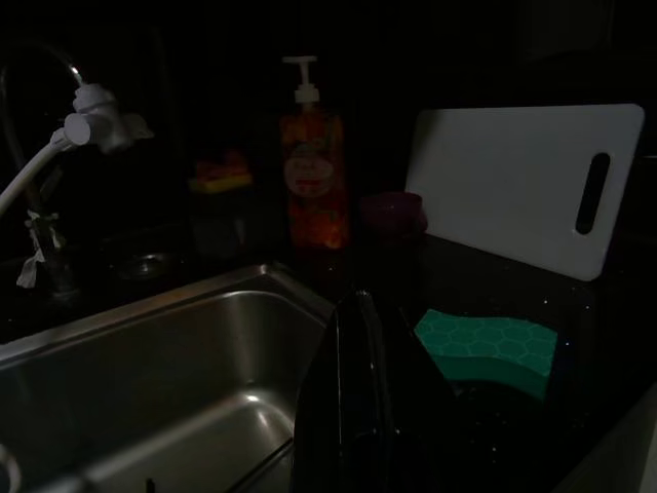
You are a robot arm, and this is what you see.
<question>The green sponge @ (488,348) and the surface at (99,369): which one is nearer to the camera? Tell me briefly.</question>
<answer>The green sponge @ (488,348), it seems.</answer>
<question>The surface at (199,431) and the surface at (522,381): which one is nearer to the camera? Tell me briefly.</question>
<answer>The surface at (522,381), it seems.</answer>
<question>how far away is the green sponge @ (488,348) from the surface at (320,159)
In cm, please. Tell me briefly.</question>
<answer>Just about 35.2 centimeters.</answer>
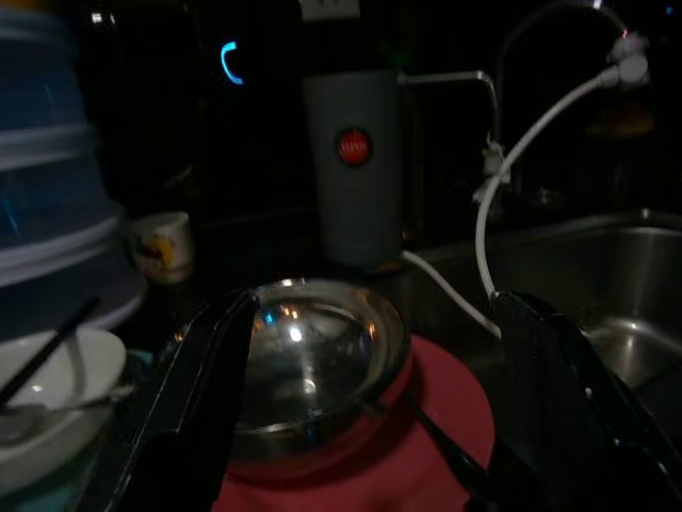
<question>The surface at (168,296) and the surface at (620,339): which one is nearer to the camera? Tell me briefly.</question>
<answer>The surface at (168,296), it seems.</answer>
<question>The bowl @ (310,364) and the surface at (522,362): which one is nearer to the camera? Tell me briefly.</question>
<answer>The surface at (522,362), it seems.</answer>
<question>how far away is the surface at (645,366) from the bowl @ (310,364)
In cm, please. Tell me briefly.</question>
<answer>Just about 61.5 centimeters.</answer>
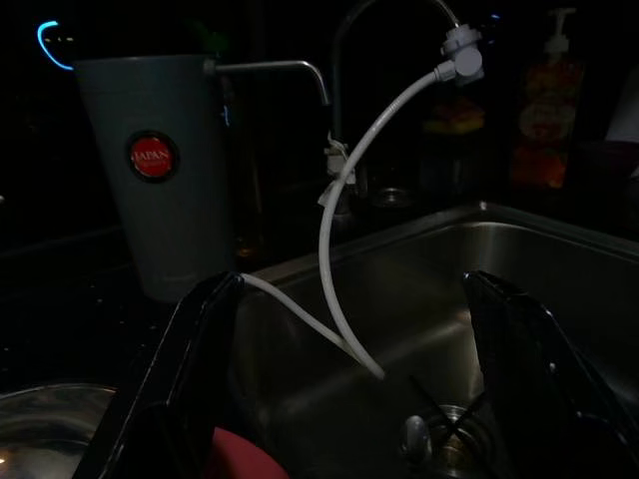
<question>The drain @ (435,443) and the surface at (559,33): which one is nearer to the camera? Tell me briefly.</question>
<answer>The drain @ (435,443), it seems.</answer>
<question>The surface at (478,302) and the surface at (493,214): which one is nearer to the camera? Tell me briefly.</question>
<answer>The surface at (478,302), it seems.</answer>
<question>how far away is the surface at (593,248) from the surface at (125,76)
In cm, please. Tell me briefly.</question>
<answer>Just about 60.3 centimeters.</answer>
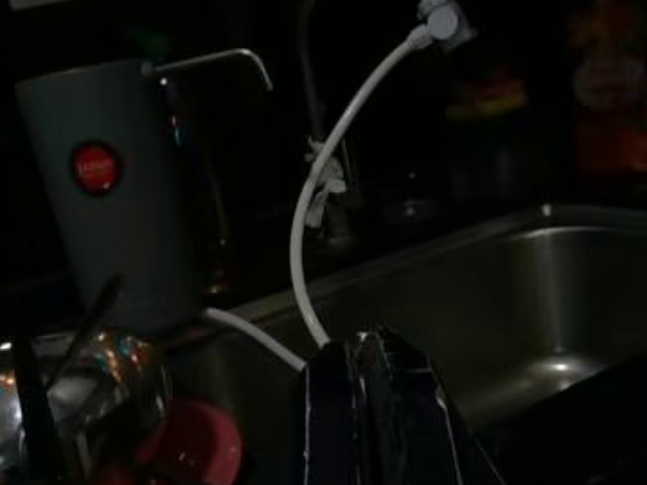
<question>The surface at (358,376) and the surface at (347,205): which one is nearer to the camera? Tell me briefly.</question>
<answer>The surface at (358,376), it seems.</answer>
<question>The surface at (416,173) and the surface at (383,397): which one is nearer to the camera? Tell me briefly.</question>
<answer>The surface at (383,397), it seems.</answer>
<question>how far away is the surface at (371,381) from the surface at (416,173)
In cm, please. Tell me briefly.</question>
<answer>Just about 87.0 centimeters.</answer>
